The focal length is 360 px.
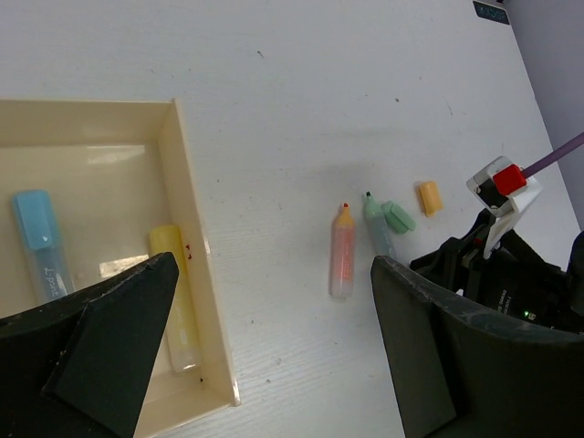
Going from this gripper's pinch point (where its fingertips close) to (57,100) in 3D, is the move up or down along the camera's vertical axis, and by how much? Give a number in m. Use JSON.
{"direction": "up", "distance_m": 0.096}

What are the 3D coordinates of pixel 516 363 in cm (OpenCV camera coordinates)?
(3.6, 2.2, 5.5)

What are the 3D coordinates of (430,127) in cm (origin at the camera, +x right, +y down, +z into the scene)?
(20.9, -13.7, 51.4)

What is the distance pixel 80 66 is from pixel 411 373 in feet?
1.149

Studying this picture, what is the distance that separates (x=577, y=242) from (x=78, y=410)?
296mm

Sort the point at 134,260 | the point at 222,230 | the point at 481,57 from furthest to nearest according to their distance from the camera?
1. the point at 481,57
2. the point at 222,230
3. the point at 134,260

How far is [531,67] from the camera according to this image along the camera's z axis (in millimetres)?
732

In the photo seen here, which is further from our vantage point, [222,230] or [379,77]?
[379,77]

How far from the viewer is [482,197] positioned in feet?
0.964

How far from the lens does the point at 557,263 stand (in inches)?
23.29

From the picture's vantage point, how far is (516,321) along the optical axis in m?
0.081

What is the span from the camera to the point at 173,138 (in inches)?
10.98

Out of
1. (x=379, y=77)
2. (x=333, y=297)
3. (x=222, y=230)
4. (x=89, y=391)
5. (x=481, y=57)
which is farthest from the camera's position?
(x=481, y=57)

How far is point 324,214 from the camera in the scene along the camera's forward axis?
0.396 metres

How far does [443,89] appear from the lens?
549mm

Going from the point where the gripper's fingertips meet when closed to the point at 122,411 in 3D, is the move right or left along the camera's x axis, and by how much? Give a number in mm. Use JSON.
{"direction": "left", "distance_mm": 43}

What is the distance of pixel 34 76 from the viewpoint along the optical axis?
0.292 metres

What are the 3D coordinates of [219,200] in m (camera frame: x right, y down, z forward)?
(-0.063, -0.021, 0.344)

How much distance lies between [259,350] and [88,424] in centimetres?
25.2

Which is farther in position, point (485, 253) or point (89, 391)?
point (485, 253)

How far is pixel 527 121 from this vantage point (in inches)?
25.55

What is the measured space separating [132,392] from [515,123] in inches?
28.49

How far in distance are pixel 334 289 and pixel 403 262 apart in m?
0.114

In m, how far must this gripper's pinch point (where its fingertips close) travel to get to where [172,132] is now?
0.176

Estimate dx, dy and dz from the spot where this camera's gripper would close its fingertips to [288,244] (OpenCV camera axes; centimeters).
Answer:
(0.9, 0.5, 21.9)

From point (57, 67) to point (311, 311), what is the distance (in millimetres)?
319

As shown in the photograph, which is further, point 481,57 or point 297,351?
point 481,57
